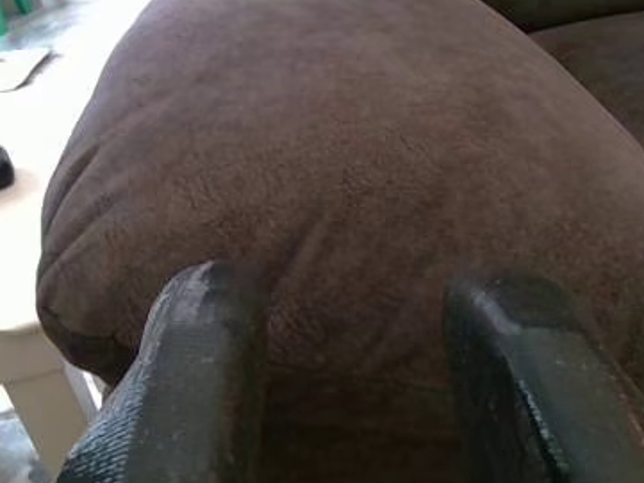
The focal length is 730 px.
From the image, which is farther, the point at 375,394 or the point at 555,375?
the point at 375,394

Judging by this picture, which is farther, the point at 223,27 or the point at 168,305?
the point at 223,27

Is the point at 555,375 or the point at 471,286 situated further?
the point at 471,286

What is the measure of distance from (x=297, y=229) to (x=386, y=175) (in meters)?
0.032

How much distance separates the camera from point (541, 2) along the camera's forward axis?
68.6 centimetres

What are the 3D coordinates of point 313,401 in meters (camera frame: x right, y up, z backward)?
(-0.003, -0.051, -0.229)

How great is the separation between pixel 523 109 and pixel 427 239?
74mm

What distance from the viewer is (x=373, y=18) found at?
0.303 m

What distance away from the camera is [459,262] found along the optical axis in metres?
0.217

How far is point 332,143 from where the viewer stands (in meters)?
0.223

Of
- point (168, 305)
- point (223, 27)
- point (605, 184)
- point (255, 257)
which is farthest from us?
point (223, 27)

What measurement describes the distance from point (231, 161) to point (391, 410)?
94 mm

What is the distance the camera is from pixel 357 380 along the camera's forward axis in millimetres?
222

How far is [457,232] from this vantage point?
21.8cm

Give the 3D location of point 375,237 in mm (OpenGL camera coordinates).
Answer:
(16, 1, -214)

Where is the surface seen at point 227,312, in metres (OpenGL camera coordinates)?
(-0.011, -0.008, -0.080)

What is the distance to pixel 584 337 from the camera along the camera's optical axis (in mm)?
75

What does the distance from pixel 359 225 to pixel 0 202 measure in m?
0.593

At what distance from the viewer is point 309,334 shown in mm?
215

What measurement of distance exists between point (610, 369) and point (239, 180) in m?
0.158

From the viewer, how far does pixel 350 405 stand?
22.9 cm

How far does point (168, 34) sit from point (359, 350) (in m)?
0.167

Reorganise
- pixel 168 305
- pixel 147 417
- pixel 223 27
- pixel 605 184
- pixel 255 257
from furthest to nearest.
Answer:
pixel 223 27 > pixel 605 184 > pixel 255 257 > pixel 168 305 > pixel 147 417
